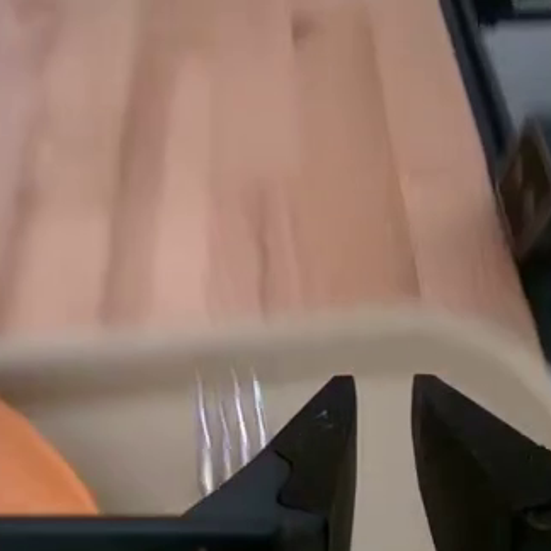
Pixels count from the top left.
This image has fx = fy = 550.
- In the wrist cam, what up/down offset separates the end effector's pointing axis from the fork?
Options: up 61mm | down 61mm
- down 61mm
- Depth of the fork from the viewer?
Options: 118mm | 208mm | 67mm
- 208mm
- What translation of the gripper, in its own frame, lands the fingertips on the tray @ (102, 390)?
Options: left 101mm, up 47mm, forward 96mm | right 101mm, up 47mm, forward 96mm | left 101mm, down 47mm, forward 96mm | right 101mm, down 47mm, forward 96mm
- left 101mm, down 47mm, forward 96mm
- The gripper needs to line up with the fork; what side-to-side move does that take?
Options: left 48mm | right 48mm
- left 48mm
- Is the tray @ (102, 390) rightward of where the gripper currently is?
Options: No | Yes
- No
